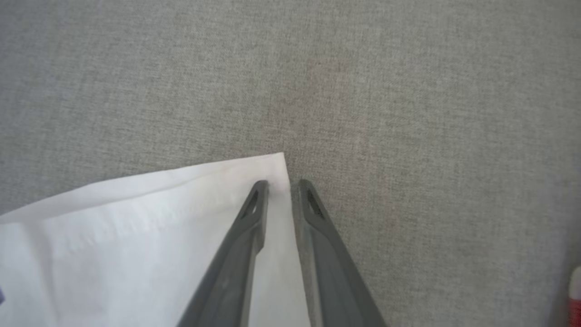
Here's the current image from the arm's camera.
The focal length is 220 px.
what's the real distance pixel 127,292 to pixel 297,124
Answer in m. No need to be exact. Tell me briefly.
It comes to 0.10 m.
What is the depth value of pixel 127,292? Answer in m. No need to be exact. Tell me briefly.
0.09 m, roughly.
Range to pixel 413,154? Answer in m. No need to be exact. Tell me briefly.
Somewhere near 0.10 m.
I need to know if pixel 463,166 is closer than 0.2 m to the camera. Yes or no?
Yes
Estimate depth: pixel 293,117. Answer in m. No need to be exact. Tell me briefly.
That's 0.10 m.
Looking at this photo, what's the depth of pixel 167,245? Answer in m. No need to be exact. Tell me briefly.
Roughly 0.09 m.
